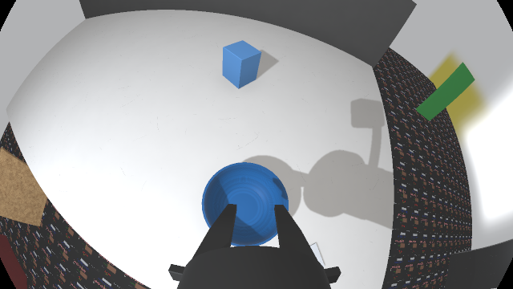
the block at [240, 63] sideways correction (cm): left 3
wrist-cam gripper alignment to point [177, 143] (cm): left 14; up 2
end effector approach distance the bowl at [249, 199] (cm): 10
